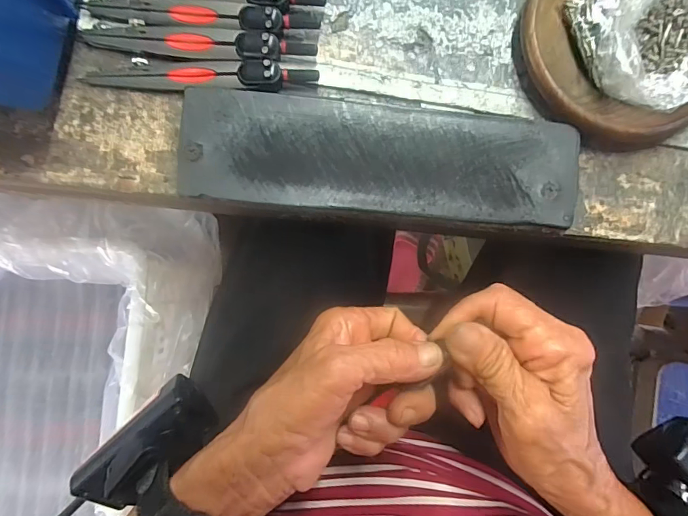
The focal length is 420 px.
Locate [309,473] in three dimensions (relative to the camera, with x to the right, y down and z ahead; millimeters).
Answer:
(-16, 101, 197)

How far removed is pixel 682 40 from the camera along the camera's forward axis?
22.5 centimetres

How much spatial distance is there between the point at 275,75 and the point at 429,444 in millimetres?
258

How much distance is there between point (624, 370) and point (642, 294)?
0.376 metres

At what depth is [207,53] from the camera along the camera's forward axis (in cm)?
22.7

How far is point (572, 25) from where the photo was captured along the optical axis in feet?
0.762

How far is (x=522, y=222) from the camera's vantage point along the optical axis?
8.91 inches

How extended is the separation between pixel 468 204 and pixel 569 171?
0.059m

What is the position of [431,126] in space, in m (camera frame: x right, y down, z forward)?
(0.047, -0.071, 0.225)

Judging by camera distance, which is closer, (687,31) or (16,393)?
(687,31)

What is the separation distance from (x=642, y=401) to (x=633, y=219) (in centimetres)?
73.0

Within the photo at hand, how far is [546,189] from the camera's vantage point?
8.94 inches

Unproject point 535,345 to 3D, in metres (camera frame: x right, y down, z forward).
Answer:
(0.089, 0.041, 0.195)

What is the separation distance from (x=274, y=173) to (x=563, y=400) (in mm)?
177

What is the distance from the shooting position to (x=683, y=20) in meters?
0.225

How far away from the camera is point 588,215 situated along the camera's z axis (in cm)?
23.9

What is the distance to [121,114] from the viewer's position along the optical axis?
231 mm

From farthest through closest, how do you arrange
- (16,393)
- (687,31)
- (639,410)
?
(639,410) → (16,393) → (687,31)

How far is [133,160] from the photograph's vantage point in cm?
23.0

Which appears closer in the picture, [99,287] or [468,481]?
[468,481]

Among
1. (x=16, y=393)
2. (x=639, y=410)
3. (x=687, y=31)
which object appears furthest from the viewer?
(x=639, y=410)

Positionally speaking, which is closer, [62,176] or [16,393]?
[62,176]

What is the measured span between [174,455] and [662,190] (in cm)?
30.3
